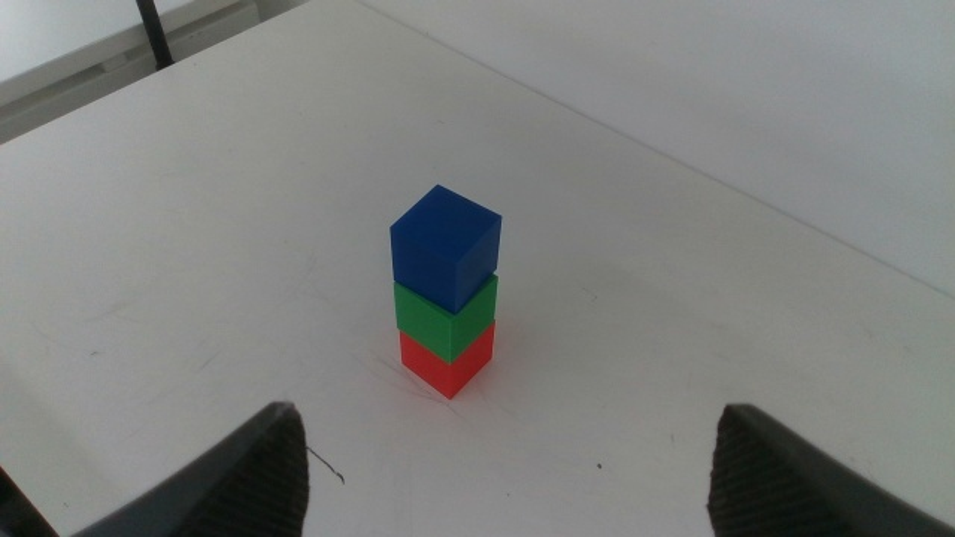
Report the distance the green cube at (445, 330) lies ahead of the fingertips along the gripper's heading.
302 millimetres
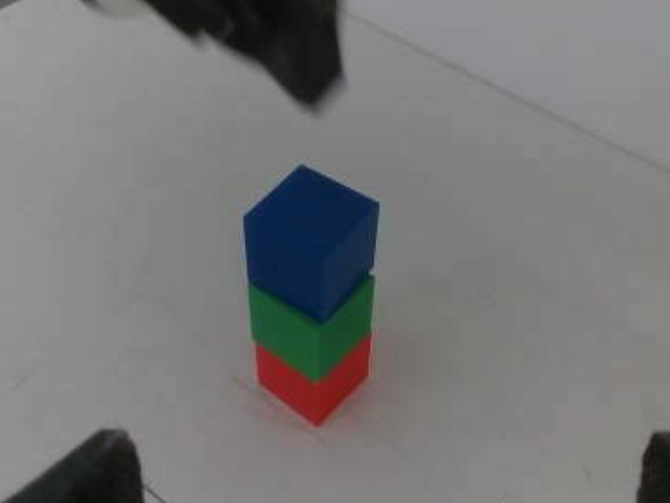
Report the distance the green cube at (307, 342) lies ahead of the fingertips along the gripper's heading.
304 millimetres
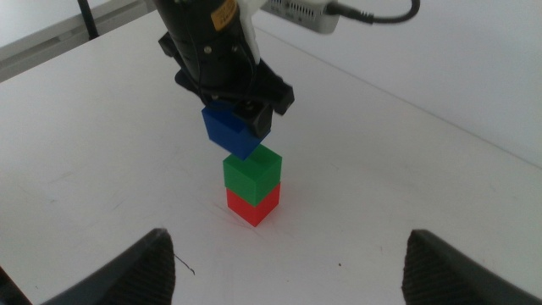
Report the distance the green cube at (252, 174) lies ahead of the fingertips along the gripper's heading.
301 millimetres
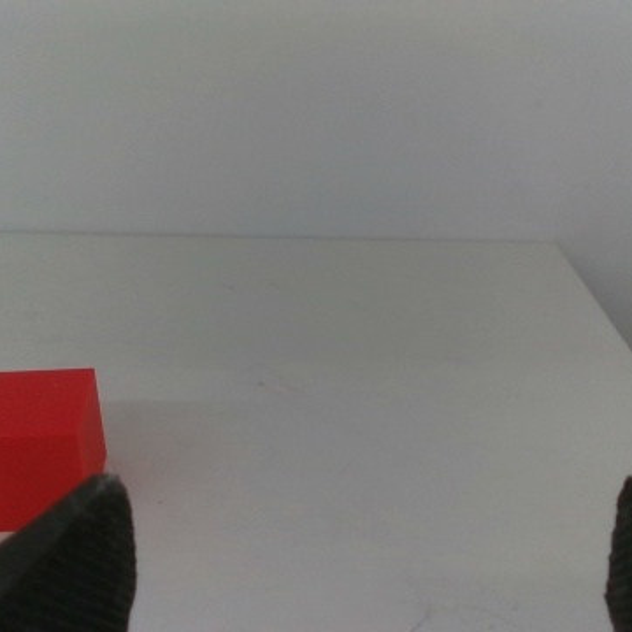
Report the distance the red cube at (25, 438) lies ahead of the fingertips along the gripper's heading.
191 millimetres
